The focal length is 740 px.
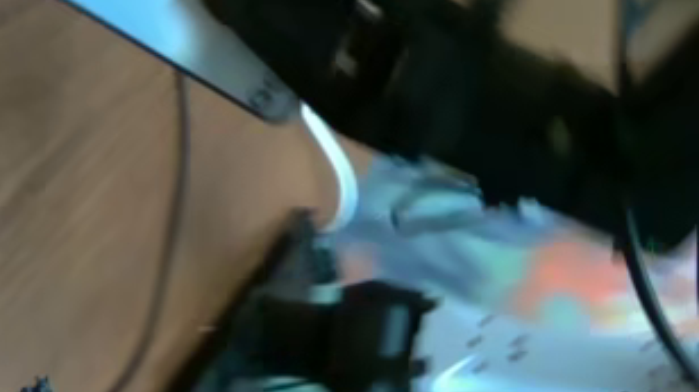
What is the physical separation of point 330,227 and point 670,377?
373 millimetres

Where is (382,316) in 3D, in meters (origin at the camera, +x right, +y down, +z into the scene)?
(0.023, 0.084, 0.520)

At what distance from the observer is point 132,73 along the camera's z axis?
496mm

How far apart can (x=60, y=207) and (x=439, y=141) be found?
277mm

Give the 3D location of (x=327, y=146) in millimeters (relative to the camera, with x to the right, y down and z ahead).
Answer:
(-22, -51, 758)

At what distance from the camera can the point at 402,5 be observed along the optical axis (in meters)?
0.26

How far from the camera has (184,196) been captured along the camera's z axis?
55.4 centimetres

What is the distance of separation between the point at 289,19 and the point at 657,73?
129 millimetres

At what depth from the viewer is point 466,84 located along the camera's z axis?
0.26 m

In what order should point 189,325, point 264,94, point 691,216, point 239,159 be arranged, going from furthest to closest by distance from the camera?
point 239,159, point 189,325, point 264,94, point 691,216

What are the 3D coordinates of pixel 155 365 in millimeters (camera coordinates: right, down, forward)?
(-138, 121, 526)

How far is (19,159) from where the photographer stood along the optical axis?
41.1 cm

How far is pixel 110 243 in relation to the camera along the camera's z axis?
48.2 centimetres

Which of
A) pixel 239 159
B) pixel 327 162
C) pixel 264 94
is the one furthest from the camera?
pixel 327 162

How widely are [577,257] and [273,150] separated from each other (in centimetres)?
58.1

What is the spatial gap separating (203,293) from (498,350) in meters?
0.23

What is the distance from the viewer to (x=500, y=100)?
0.26 m

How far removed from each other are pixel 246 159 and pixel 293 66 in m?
0.37

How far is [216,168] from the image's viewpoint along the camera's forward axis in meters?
0.59

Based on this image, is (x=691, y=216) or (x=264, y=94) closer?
(x=691, y=216)

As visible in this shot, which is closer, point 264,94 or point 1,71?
point 264,94

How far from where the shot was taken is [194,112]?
0.56m

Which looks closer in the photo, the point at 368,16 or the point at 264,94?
the point at 368,16
